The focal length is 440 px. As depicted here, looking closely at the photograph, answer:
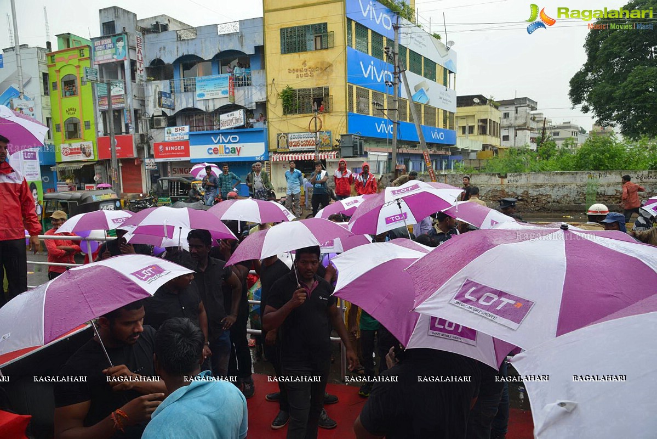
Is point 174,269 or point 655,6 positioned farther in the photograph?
point 655,6

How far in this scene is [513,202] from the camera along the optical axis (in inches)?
290

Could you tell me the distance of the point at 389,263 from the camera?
2.97m

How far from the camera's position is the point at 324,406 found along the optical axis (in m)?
4.52

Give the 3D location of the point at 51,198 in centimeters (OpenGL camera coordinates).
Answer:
(-940, 70, -1507)

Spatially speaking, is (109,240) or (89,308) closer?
(89,308)

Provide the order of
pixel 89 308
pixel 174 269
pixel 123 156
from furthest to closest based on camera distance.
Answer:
pixel 123 156 > pixel 174 269 > pixel 89 308

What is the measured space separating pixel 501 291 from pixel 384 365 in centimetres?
206

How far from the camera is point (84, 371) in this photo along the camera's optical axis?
7.84 ft

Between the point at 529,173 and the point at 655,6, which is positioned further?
the point at 655,6

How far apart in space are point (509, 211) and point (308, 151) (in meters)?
22.3

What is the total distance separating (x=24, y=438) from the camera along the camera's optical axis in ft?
8.19

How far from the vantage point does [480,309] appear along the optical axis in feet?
6.72

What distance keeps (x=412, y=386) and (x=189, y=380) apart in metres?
1.17

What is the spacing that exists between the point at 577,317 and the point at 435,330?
72 centimetres

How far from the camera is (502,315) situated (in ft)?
6.59

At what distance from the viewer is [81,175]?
37125 mm

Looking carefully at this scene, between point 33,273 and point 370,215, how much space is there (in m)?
9.77

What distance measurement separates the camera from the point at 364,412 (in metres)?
2.36

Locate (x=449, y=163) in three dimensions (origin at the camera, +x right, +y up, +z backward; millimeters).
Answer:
(12623, 5854, -46250)

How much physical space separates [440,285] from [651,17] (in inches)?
1362

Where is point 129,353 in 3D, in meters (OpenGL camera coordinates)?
(-1.16, -0.78, -2.59)

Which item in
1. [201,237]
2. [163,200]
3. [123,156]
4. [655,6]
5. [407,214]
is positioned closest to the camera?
[201,237]
